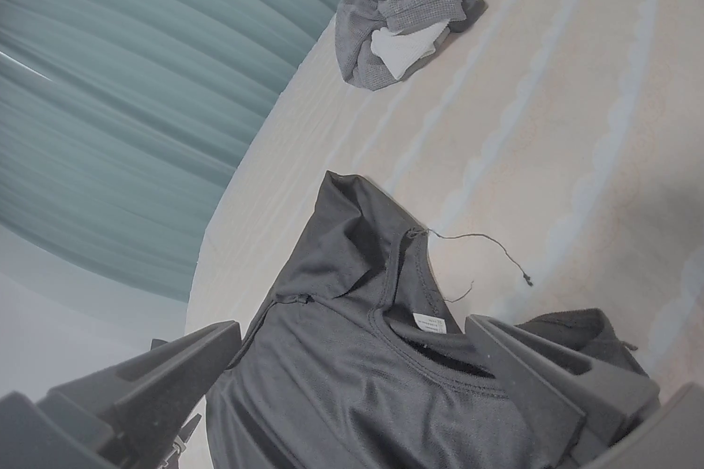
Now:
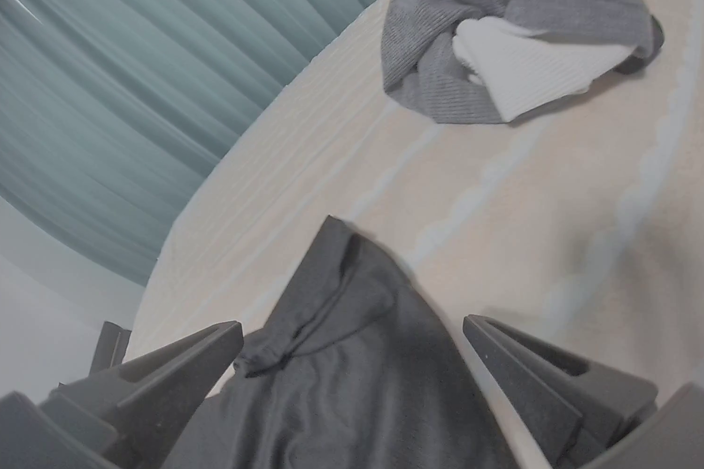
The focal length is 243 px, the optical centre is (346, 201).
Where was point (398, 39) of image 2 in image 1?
[343, 49]
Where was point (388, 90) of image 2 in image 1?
[346, 80]
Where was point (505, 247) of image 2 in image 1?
[396, 132]
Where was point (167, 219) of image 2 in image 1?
[196, 233]
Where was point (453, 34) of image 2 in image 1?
[370, 40]
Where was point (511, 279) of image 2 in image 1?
[398, 143]
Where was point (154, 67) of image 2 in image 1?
[162, 99]
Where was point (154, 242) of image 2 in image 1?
[187, 256]
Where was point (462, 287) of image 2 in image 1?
[381, 154]
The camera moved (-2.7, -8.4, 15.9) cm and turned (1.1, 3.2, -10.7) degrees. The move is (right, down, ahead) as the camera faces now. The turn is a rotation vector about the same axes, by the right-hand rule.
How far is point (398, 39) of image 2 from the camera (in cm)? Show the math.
Same point in image 1: (343, 49)
Lens distortion: too large to triangulate
Depth: about 19.7 cm
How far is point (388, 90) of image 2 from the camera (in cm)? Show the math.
Same point in image 1: (346, 80)
Lens distortion: too large to triangulate
Depth: about 23.8 cm
